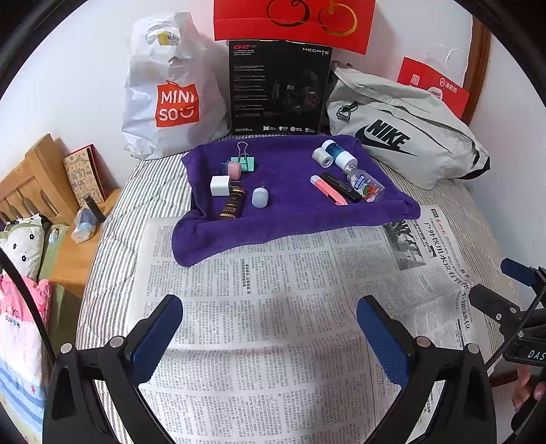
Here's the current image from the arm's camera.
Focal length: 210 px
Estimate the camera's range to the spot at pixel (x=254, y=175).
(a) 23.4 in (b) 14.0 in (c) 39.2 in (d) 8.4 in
(b)

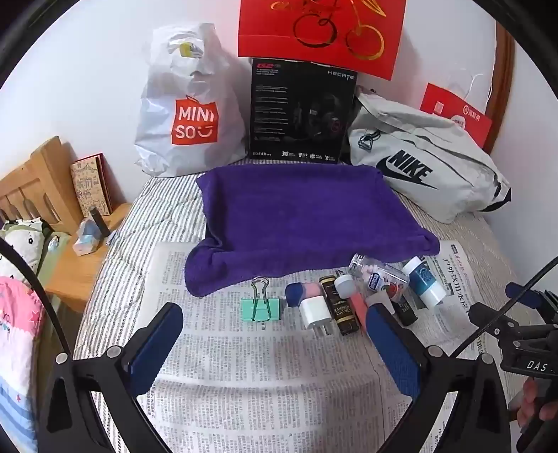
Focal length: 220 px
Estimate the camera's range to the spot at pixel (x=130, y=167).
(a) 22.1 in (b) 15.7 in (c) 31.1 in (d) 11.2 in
(a)

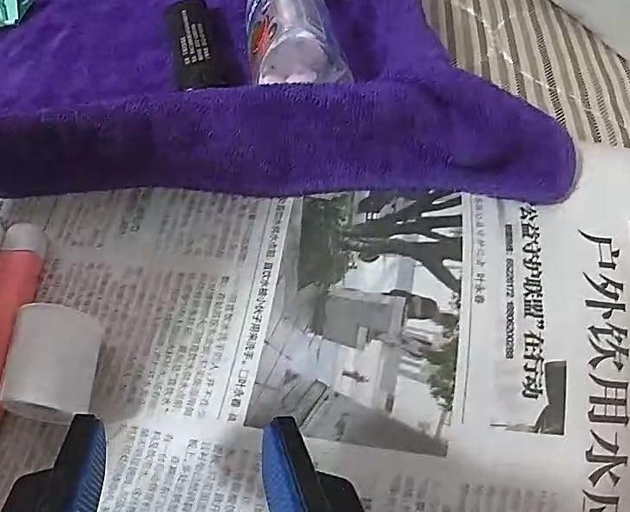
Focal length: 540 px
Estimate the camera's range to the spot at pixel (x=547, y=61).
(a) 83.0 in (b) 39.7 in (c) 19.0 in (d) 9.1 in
(d)

